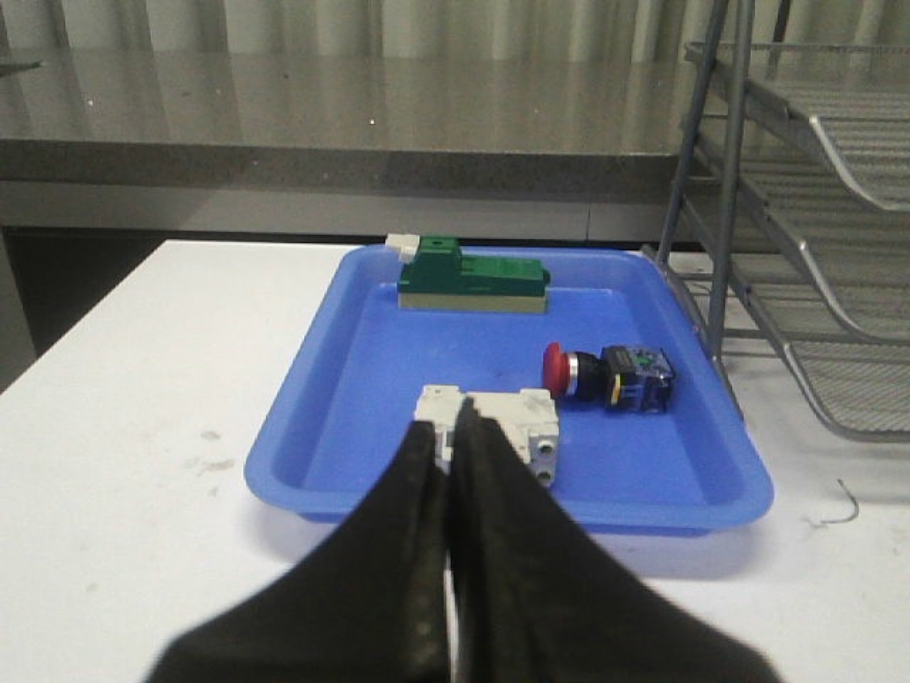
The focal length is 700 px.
The gap between the jaw tips and the blue tray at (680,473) is about 302 mm.
The rack at (839,313) is located 291 mm from the end effector's fingertips.
